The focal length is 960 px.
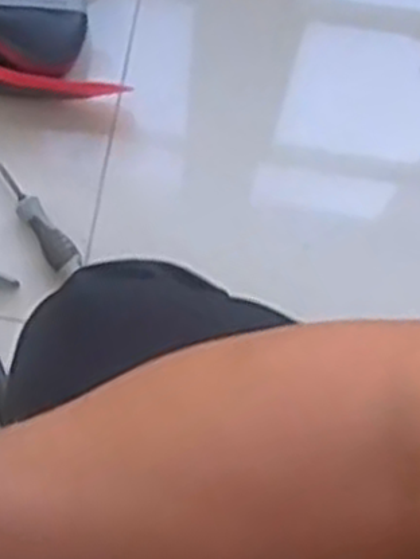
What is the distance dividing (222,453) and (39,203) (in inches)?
29.03

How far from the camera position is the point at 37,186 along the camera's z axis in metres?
1.06

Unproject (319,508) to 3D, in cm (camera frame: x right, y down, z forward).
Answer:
(3.5, 7.5, 33.7)

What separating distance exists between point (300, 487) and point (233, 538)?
0.03m

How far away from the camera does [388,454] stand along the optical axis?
326 mm

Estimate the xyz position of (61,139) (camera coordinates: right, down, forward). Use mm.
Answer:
(-168, -159, 1071)

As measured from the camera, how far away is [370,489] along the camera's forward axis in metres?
0.33

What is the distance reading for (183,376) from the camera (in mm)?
356

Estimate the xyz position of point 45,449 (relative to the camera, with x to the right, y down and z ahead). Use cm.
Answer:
(-6.5, 6.6, 38.4)

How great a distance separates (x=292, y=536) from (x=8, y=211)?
2.462 ft

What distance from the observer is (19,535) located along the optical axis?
385mm

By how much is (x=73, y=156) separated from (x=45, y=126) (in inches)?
1.84

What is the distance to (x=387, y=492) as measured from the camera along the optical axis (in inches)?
12.97

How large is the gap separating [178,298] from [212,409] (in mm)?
242

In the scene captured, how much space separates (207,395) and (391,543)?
0.07 metres

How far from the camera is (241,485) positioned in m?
0.34

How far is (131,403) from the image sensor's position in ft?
1.20

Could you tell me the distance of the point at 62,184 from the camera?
3.503 ft
